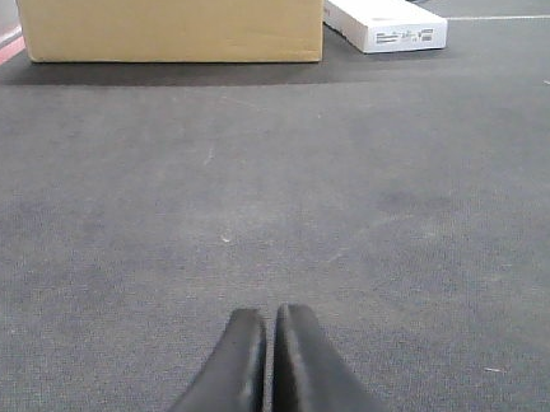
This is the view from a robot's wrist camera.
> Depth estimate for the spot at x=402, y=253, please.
Its depth is about 45.8 cm.
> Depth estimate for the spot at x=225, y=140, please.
Its depth is about 67.5 cm.
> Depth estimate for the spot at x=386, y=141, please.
Its depth is about 66.2 cm.
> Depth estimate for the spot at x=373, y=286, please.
Its depth is about 42.1 cm.
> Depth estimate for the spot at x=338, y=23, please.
Its depth is about 114.4 cm.
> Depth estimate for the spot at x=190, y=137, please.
Its depth is about 68.1 cm.
